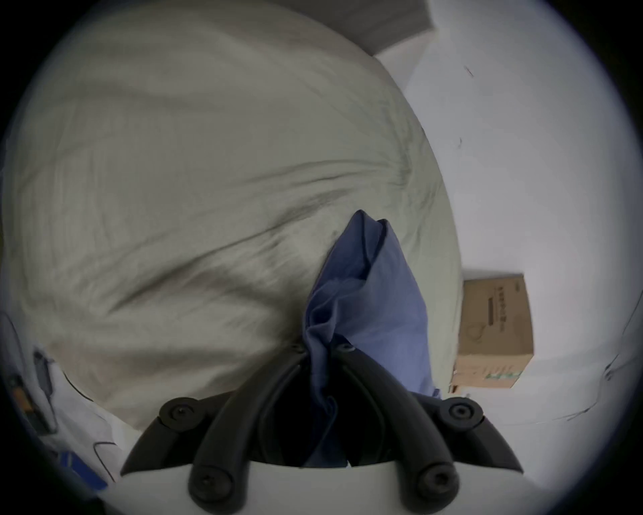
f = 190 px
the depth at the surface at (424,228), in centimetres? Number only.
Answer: 30.5
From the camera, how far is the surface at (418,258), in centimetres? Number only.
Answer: 26.0
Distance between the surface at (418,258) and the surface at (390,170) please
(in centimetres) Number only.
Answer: 13.1
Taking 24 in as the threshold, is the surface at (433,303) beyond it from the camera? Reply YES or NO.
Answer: NO
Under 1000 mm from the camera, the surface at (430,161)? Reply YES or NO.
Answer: YES
